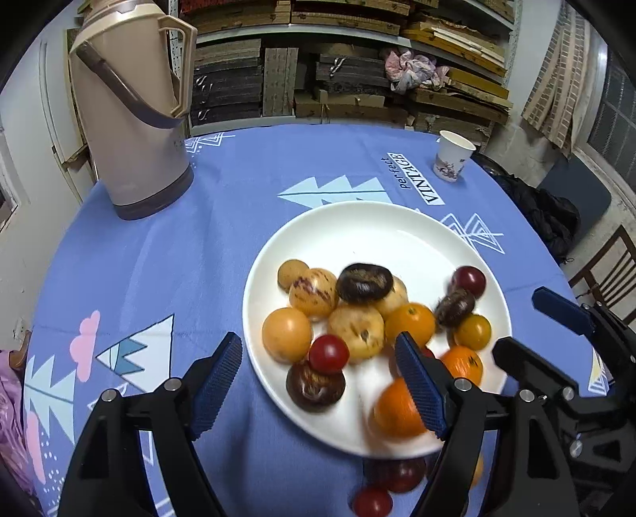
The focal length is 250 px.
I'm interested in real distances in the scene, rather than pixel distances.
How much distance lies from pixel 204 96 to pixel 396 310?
1338mm

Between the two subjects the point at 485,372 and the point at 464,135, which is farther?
the point at 464,135

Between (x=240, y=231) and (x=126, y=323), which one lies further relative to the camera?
(x=240, y=231)

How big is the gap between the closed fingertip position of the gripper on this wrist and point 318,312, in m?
0.05

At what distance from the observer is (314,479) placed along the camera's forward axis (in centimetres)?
13.8

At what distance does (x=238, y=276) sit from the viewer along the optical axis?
24.4 centimetres

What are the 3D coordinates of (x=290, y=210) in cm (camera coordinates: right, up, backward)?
(-3.8, 7.8, -31.2)

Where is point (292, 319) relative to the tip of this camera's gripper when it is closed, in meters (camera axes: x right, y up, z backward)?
(-0.019, 0.000, -0.039)

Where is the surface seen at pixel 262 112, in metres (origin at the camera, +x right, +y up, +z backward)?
(-0.297, 0.836, -1.075)

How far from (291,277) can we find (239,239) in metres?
0.10

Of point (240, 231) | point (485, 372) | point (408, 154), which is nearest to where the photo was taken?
point (485, 372)

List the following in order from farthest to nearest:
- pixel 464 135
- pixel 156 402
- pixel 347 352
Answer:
pixel 464 135, pixel 347 352, pixel 156 402

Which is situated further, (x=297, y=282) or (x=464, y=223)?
(x=464, y=223)

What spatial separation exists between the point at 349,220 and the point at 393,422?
209 mm

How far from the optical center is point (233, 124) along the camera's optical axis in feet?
3.50

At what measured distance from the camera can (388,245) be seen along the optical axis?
271mm

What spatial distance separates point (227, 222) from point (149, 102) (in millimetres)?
201

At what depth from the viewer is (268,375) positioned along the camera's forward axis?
0.16m

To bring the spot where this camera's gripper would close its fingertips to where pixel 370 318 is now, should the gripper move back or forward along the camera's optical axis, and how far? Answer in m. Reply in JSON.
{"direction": "forward", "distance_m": 0.042}

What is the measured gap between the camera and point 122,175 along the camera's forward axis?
240 mm

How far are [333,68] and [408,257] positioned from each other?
3.857ft

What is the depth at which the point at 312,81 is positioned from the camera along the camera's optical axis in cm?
109.0

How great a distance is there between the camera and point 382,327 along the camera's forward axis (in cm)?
17.5

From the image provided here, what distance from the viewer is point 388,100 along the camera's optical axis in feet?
3.60

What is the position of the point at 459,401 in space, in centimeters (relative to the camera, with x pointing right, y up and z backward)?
(4.8, -4.5, -6.5)

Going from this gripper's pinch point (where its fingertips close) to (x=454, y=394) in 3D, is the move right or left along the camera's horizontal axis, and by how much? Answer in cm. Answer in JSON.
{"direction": "right", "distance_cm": 4.7}

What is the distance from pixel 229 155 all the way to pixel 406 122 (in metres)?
1.20
